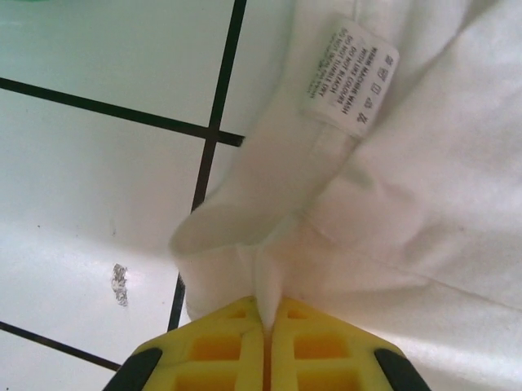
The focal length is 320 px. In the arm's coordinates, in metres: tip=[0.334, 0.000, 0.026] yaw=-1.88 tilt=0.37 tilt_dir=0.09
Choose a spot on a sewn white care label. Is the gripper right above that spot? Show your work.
Sewn white care label: at (351, 77)
Spot straight below the gripper: (271, 289)
Error right in the picture ≈ 0.024 m
Error up in the picture ≈ 0.070 m
Picture right, in the arm's axes = (cos(yaw), sin(yaw)) = (cos(-1.88), sin(-1.88)) = (-0.304, -0.953)
Picture up, in the arm's axes = (-sin(yaw), cos(yaw)) = (0.953, -0.304)
Move = error right × picture right + error up × picture up = 0.024 × (-0.304, -0.953) + 0.070 × (0.953, -0.304) = (0.059, -0.044) m
Target = tip + move = (0.334, 0.000) + (0.059, -0.044) = (0.393, -0.044) m
Length of the move = √(0.059² + (-0.044)²) = 0.074 m
Lined up (within 0.02 m)? 0.074 ≥ 0.02, so no
